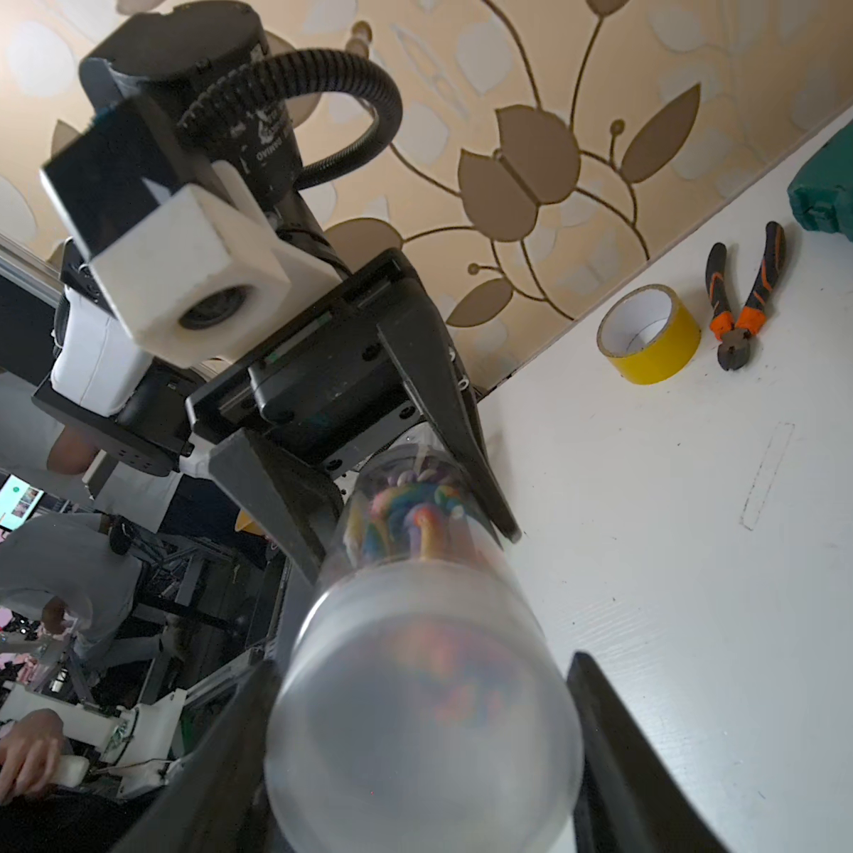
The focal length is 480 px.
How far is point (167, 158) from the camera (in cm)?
10.0
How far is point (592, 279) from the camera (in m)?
0.69
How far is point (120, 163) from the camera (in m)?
0.10
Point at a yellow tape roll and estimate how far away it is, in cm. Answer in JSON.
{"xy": [632, 327], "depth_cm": 53.3}
